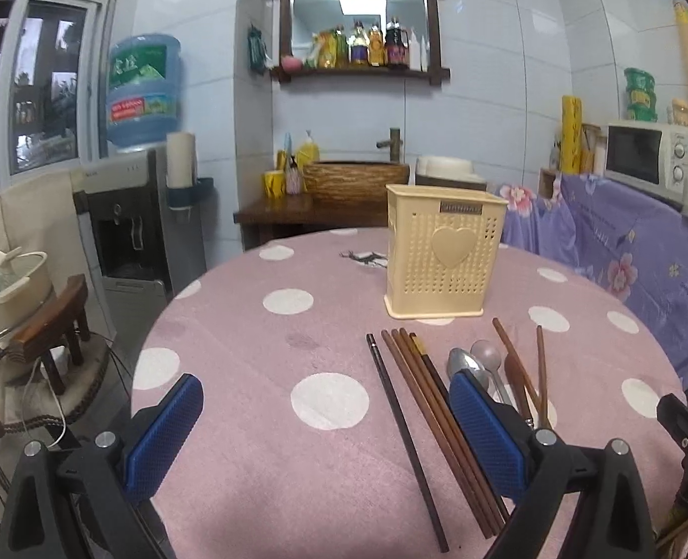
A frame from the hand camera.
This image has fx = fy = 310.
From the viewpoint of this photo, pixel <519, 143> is 117.9 centimetres away.
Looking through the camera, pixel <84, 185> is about 70.4 centimetres away.
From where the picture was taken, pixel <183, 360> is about 28.9 centimetres away.
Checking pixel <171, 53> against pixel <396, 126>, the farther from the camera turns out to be pixel <396, 126>.
